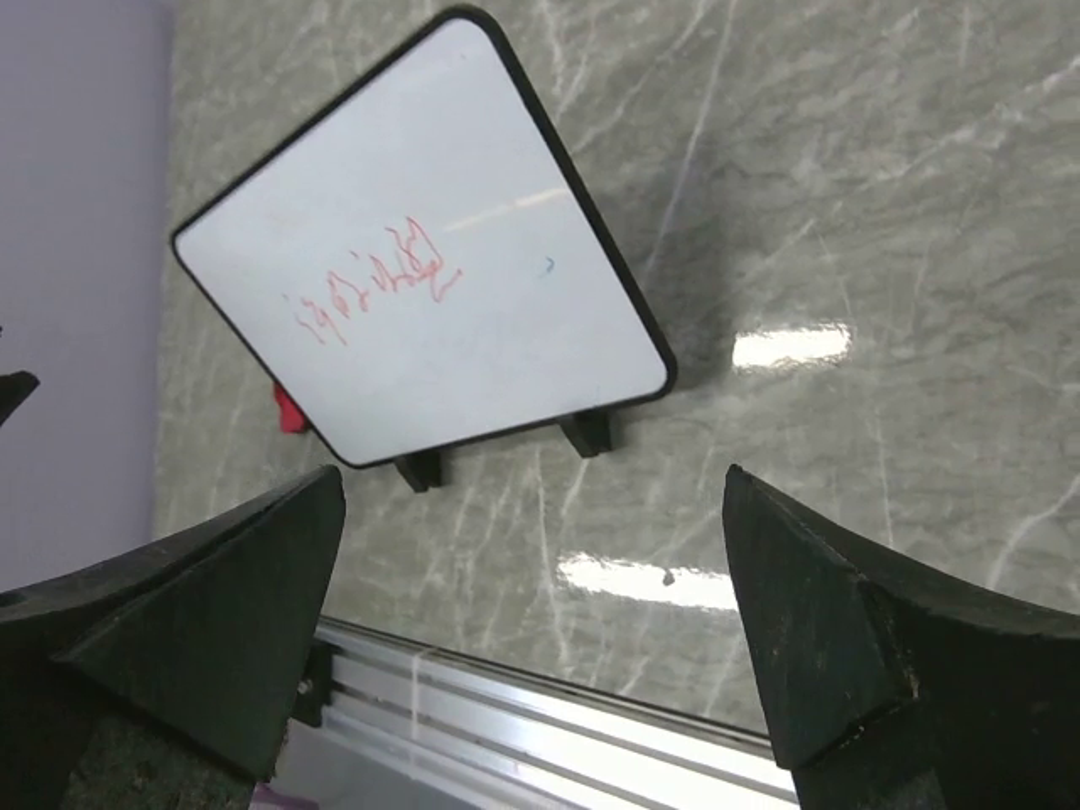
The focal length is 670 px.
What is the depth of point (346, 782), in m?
0.54
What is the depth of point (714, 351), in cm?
36.6
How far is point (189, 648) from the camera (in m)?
0.09
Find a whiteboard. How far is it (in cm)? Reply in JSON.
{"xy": [414, 262], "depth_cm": 36.6}
